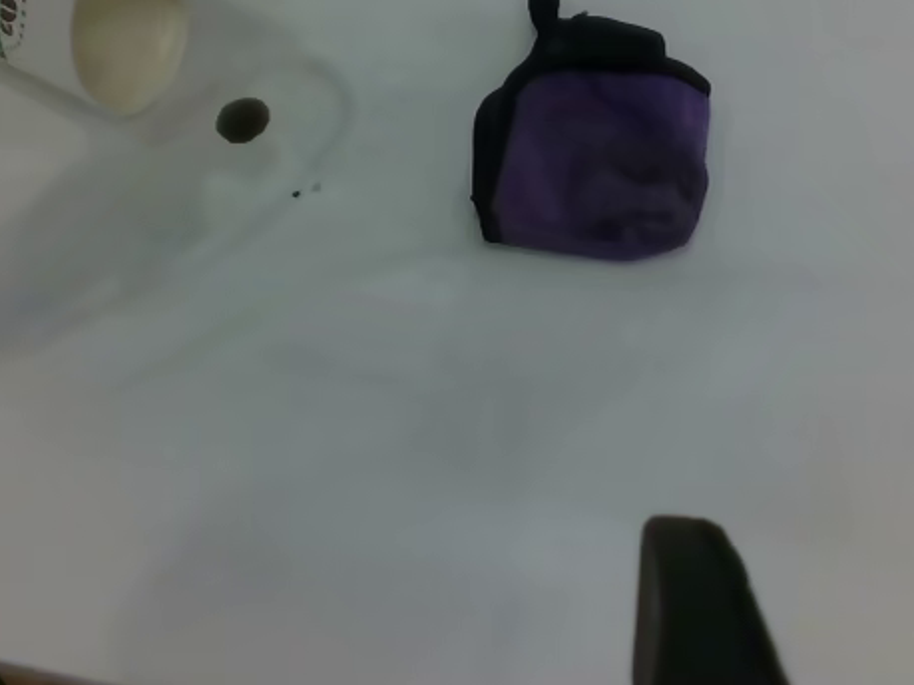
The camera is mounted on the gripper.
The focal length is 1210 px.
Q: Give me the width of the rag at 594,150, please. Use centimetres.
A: 11.1 centimetres
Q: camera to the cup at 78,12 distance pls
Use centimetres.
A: 59.9 centimetres
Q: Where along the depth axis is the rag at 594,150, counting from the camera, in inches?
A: 22.5 inches
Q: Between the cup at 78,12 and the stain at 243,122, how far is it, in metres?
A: 0.097 metres
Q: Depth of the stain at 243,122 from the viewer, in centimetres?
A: 63.2 centimetres
